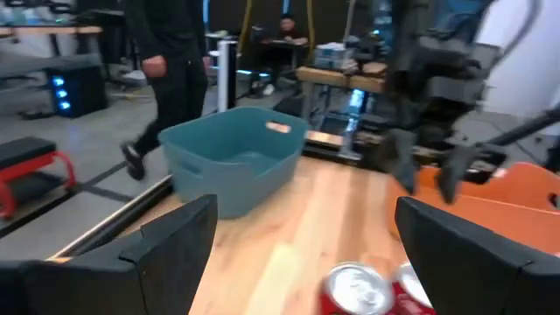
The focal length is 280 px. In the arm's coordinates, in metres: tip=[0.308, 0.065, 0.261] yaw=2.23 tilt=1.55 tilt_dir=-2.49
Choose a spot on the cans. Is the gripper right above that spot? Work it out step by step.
Cans: pixel (354, 289)
Going straight down, the gripper lands: below the picture
Offset right in the picture ≈ 0.062 m
Offset up in the picture ≈ 0.093 m
Picture right, in the arm's axes = (cos(yaw), sin(yaw)) = (cos(2.23), sin(2.23)) = (-0.612, 0.790)
Picture up, in the arm's axes = (-sin(yaw), cos(yaw)) = (-0.790, -0.612)
Move = offset right × picture right + offset up × picture up = 0.062 × (-0.612, 0.790) + 0.093 × (-0.790, -0.612) = (-0.111, -0.008) m
Goal = tip + move = (0.308, 0.065) + (-0.111, -0.008) = (0.197, 0.057) m
Distance to move = √((-0.111)² + (-0.008)²) = 0.111 m
Lined up (within 0.02 m)? 0.111 ≥ 0.02, so no
